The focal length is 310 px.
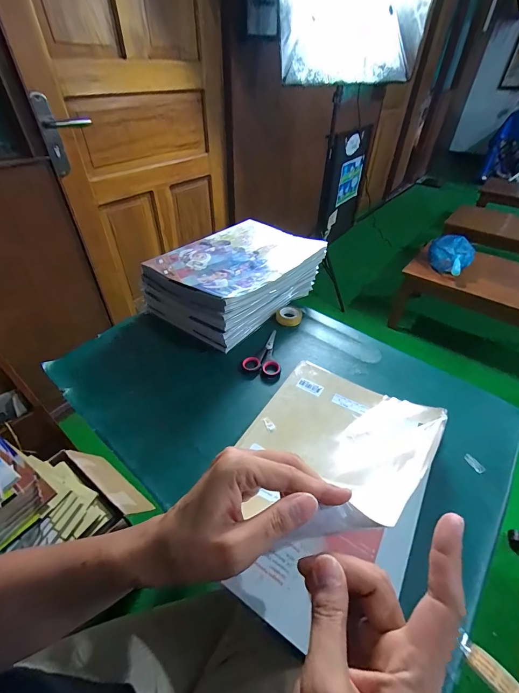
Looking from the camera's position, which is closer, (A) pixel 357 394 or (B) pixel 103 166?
(A) pixel 357 394

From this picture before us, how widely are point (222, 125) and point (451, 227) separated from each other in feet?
4.804

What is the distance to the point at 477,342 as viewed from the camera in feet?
5.096

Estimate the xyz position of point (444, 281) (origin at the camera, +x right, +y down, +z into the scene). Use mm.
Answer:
(806, -285, 1342)

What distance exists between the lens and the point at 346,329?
0.560 meters

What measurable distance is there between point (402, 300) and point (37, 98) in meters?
1.670

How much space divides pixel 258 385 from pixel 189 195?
1.166m

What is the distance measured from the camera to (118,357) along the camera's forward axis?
51.8 cm

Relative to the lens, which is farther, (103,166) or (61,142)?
(103,166)

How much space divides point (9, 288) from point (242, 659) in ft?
4.302

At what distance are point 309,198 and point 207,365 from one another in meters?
1.530

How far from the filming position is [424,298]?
5.292ft

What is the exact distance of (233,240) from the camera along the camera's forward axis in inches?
24.84

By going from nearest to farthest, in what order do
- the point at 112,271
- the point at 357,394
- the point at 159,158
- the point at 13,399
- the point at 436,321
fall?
the point at 357,394
the point at 13,399
the point at 159,158
the point at 112,271
the point at 436,321

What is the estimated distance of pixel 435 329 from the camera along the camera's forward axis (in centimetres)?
164.9

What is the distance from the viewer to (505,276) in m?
1.603

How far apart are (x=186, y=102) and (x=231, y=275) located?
103.1cm

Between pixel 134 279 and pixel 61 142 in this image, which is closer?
pixel 61 142

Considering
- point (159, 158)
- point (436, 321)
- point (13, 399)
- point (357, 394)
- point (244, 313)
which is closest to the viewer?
point (357, 394)

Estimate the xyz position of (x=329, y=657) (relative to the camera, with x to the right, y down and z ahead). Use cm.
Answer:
(3.4, 15.2, 15.1)

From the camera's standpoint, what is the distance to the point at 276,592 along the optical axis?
0.278 m

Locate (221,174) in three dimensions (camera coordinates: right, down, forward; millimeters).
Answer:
(-177, -801, 1439)

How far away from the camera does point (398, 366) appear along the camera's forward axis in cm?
49.2
